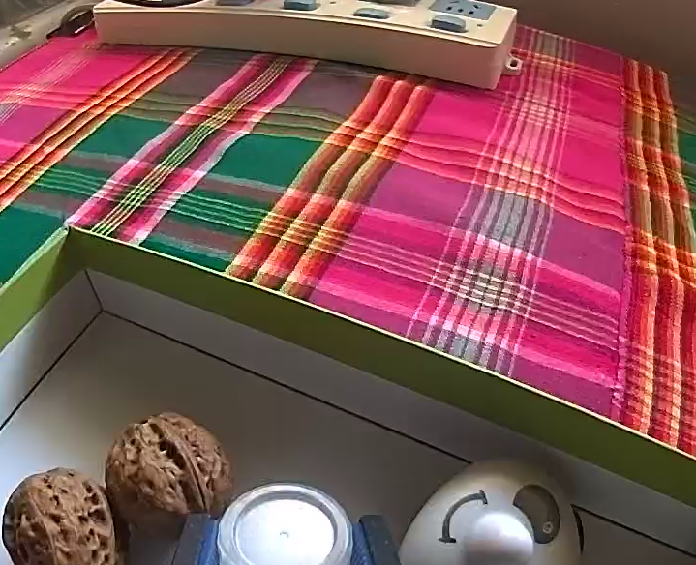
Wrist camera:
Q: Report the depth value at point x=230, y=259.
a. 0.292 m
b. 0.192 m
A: b.
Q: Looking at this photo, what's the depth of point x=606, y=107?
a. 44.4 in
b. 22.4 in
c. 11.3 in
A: c.
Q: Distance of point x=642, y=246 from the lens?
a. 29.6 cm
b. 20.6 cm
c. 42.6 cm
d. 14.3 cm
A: b.
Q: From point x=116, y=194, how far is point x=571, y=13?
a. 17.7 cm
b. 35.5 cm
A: b.
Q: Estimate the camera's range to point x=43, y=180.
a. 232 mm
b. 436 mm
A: a.
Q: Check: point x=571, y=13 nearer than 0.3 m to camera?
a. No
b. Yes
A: a.
